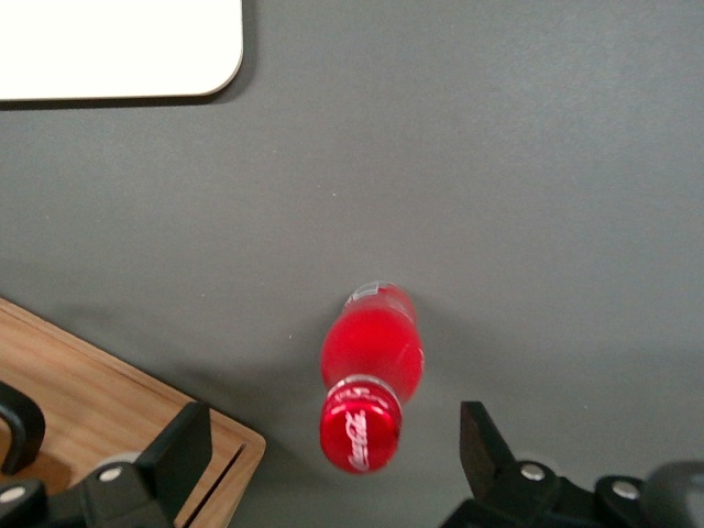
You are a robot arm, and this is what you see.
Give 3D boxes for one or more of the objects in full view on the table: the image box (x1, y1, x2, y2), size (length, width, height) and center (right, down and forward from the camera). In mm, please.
1. red coca-cola bottle: [320, 282, 424, 473], [49, 42, 175], [13, 41, 237] mm

